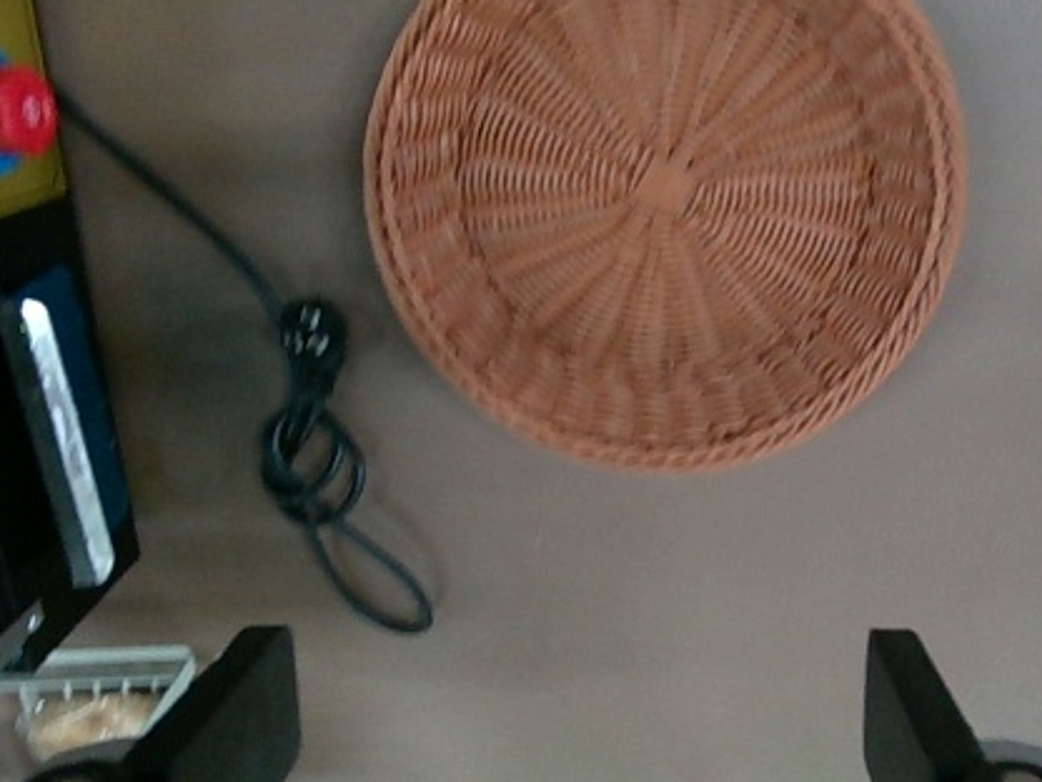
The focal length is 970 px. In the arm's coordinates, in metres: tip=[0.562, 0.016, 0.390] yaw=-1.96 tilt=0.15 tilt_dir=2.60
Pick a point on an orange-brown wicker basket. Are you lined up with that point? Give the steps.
Orange-brown wicker basket: pixel (667, 146)
Where the gripper would land: (649, 214)
Gap right in the picture: about 0.010 m
Gap up in the picture: about 0.036 m
Picture right, in the arm's axes = (cos(yaw), sin(yaw)) = (cos(-1.96), sin(-1.96)) = (-0.379, -0.925)
Picture up, in the arm's axes = (-sin(yaw), cos(yaw)) = (0.925, -0.379)
Move = gap right * picture right + gap up * picture up = 0.010 * (-0.379, -0.925) + 0.036 * (0.925, -0.379) = (0.030, -0.023) m
Goal = tip + move = (0.562, 0.016) + (0.030, -0.023) = (0.592, -0.007) m
Distance to move = sqrt(0.030^2 + (-0.023)^2) = 0.038 m
Lined up (within 0.02 m)? 0.038 >= 0.02, so no
